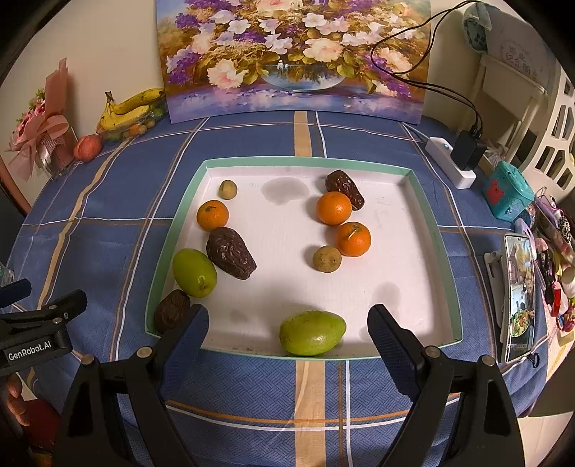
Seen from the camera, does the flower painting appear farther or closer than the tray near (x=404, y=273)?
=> farther
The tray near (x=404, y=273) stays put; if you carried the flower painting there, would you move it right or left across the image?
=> right
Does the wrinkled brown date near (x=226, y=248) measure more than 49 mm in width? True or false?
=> false
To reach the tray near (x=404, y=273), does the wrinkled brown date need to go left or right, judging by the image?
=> right
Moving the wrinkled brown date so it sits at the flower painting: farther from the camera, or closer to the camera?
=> farther
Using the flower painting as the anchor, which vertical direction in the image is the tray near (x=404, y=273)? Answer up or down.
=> down
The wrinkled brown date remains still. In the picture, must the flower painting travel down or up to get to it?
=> down
